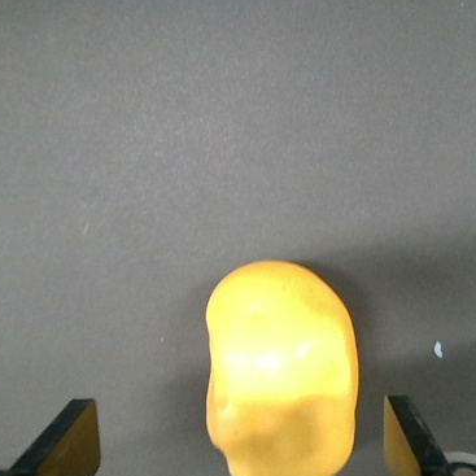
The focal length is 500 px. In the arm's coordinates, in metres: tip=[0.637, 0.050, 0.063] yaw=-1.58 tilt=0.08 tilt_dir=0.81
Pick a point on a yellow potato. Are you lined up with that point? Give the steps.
Yellow potato: pixel (284, 353)
Where the gripper would land: (251, 407)
Error right in the picture ≈ 0.013 m
Error up in the picture ≈ 0.020 m
Picture right, in the arm's axes = (cos(yaw), sin(yaw)) = (cos(-1.58), sin(-1.58)) = (-0.009, -1.000)
Picture up, in the arm's axes = (-sin(yaw), cos(yaw)) = (1.000, -0.009)
Move = error right · picture right + error up · picture up = 0.013 · (-0.009, -1.000) + 0.020 · (1.000, -0.009) = (0.020, -0.013) m
New position = tip + move = (0.637, 0.050) + (0.020, -0.013) = (0.657, 0.037) m
Distance to move = √(0.020² + (-0.013)²) = 0.024 m
Lined up (within 0.02 m)? 0.024 ≥ 0.02, so no
